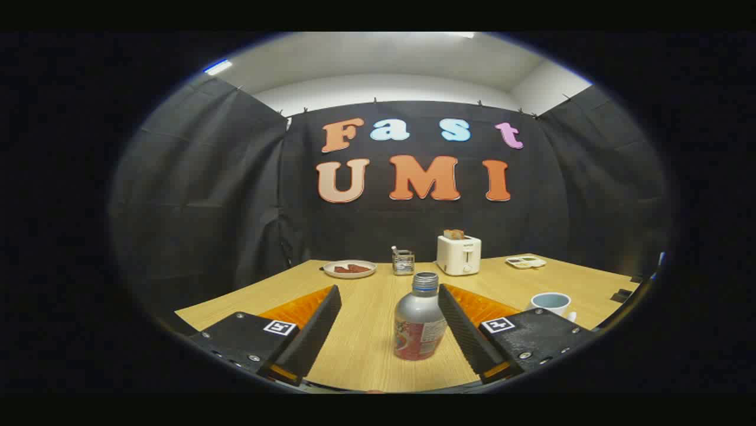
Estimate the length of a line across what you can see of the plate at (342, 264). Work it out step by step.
Physical span ≈ 19.4 cm
Opposite edges: (322, 269), (375, 269)
Span in the image = 375 - 322 = 53 px
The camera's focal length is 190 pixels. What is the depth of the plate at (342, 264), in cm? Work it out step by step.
Distance from the camera = focal length · physical span / span in the image = 190 · 19.4 / 53 = 69.5 cm
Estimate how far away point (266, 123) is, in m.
0.757
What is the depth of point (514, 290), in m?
0.388
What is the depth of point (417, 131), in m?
0.821
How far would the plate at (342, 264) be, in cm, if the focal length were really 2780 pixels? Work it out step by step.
Distance from the camera = focal length · physical span / span in the image = 2780 · 19.4 / 53 = 1017.6 cm
